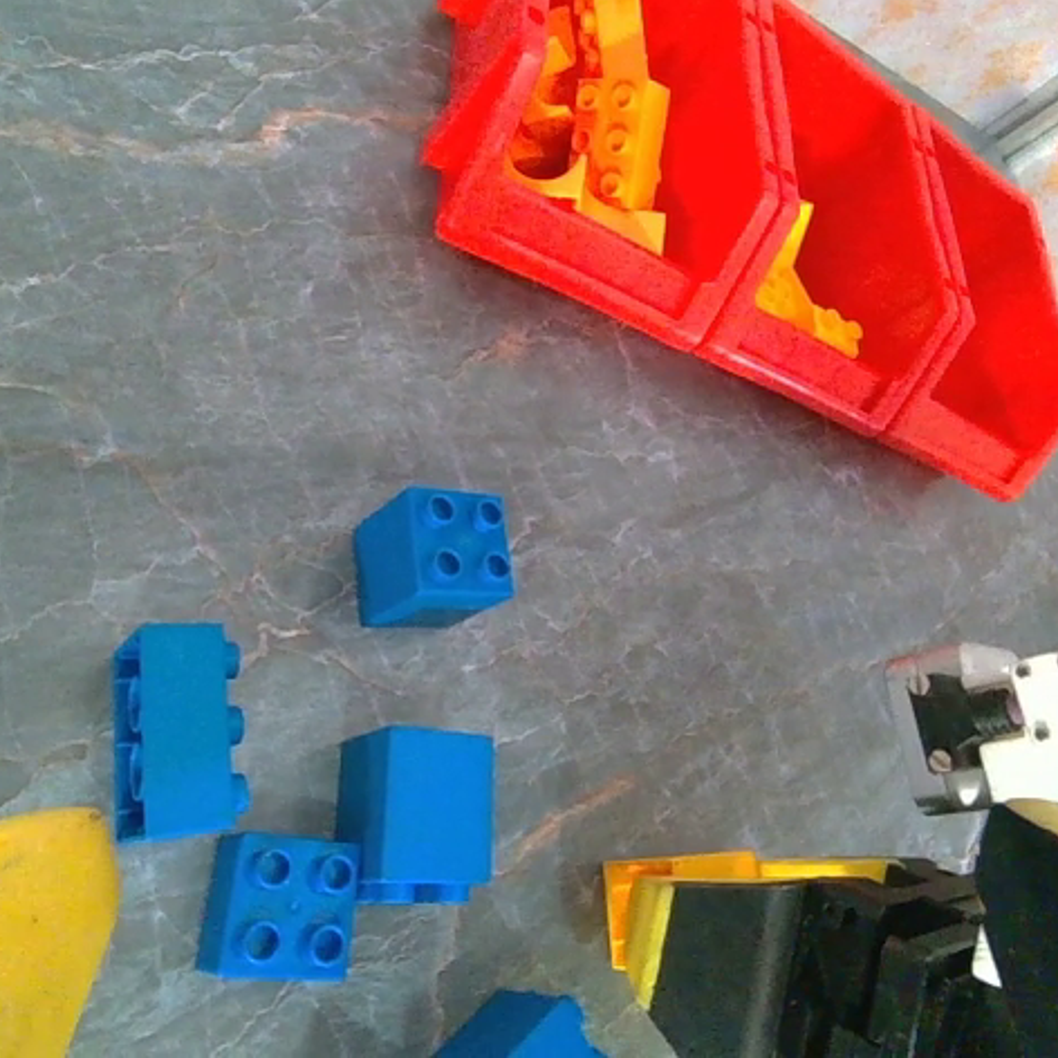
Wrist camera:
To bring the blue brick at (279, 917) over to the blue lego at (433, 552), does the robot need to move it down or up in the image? Up.
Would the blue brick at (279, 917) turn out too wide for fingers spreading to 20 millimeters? Yes.
